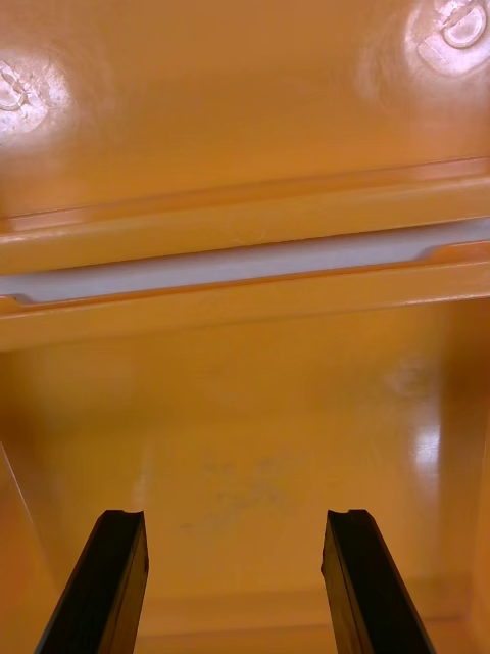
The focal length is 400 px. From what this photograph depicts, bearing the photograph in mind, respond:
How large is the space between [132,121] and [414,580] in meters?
0.347

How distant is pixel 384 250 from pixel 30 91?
7.42 inches

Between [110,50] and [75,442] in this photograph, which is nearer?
[110,50]

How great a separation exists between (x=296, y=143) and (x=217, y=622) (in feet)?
1.094

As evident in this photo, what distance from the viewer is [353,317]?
221 millimetres

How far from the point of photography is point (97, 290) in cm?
22.0

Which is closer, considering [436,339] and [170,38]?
[170,38]

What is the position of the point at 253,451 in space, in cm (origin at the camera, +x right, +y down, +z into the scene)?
(1.1, 7.8, 25.1)

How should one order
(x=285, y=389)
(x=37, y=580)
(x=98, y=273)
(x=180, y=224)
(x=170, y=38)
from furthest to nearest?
(x=37, y=580), (x=285, y=389), (x=98, y=273), (x=170, y=38), (x=180, y=224)

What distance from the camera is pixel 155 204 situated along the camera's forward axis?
0.202m

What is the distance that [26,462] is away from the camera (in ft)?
0.836

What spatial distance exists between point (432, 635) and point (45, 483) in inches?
11.75

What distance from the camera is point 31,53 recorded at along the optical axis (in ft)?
0.593

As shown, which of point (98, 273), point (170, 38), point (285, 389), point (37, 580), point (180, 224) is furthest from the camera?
point (37, 580)

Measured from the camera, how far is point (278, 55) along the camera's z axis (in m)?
0.180

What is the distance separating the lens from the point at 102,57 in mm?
181

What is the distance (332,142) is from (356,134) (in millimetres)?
12

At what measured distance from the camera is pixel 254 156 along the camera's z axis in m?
0.195

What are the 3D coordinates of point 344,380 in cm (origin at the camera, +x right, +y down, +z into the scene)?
(6.3, 3.1, 23.4)

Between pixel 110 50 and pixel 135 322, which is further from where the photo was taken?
pixel 110 50

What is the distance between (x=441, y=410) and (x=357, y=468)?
6.3cm

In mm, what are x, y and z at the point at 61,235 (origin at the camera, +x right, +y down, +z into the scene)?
(-63, -33, 146)

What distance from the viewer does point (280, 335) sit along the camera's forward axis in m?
0.225
